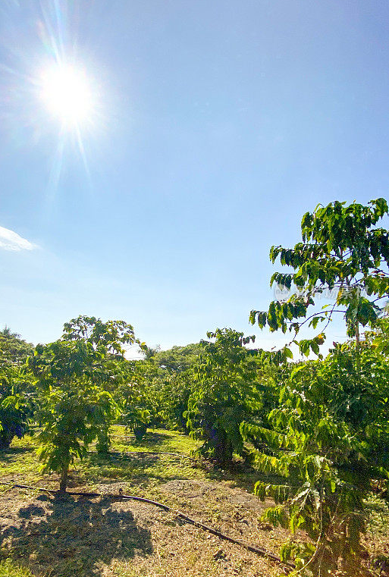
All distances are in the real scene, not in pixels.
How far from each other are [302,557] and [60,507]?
6177 millimetres

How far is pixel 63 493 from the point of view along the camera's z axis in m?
8.56

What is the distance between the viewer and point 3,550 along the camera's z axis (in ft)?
18.5

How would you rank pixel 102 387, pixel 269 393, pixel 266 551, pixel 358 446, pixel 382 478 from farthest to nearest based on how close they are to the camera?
pixel 269 393
pixel 102 387
pixel 266 551
pixel 382 478
pixel 358 446

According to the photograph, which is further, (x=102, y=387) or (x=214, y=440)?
(x=214, y=440)

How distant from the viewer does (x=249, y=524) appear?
708 centimetres

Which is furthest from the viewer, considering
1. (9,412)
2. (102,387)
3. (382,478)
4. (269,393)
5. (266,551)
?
(9,412)

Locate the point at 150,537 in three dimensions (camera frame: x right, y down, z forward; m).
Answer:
(-0.96, 5.46, 6.38)

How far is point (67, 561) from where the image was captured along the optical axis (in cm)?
542

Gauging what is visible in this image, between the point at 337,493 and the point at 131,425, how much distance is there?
53.3 ft

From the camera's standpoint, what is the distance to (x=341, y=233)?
4252 mm

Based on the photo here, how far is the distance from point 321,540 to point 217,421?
6774 mm

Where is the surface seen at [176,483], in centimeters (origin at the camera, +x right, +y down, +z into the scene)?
(-62, 658, 986)

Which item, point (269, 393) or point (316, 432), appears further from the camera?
point (269, 393)

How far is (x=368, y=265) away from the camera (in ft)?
13.6

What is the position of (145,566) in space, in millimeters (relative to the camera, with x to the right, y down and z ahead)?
(-909, 5127, 5358)

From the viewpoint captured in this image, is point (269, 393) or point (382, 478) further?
point (269, 393)

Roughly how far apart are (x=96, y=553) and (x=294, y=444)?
4551 mm

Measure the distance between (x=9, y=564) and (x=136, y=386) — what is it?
482cm

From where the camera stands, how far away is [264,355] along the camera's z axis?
15.5ft

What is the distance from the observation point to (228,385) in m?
11.1

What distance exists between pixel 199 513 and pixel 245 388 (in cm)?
415

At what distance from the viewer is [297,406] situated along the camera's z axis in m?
4.27
